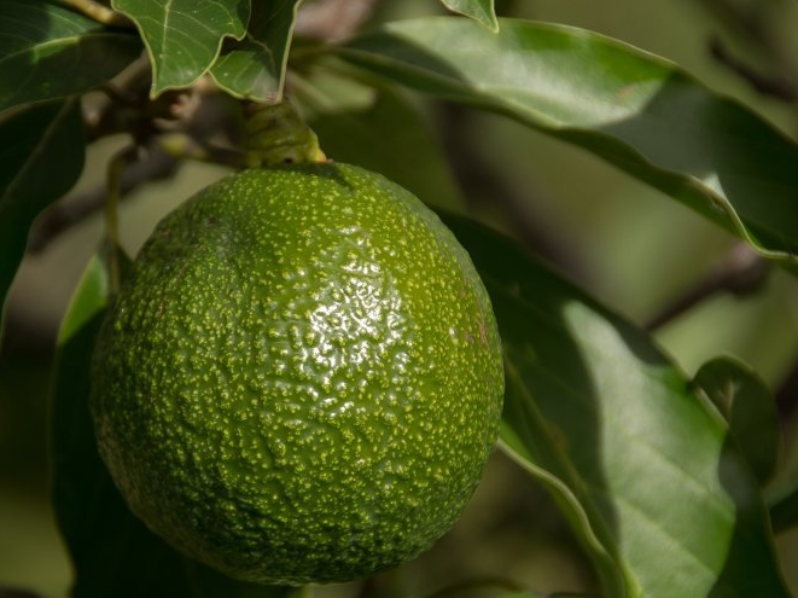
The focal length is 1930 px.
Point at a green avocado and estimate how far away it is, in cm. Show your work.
Location: (300, 375)
Edges: (248, 579), (351, 167)
Size in the image = √((351 - 248)² + (579 - 167)²) = 425 px
Real size ≈ 8.7 cm
Distance = focal length × real size / size in the image = 1930 × 8.7 / 425 = 39.5 cm
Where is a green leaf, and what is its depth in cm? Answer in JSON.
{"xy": [663, 141], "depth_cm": 45.8}
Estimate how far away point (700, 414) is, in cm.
46.3
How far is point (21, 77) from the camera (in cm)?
41.1
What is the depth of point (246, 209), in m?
0.406
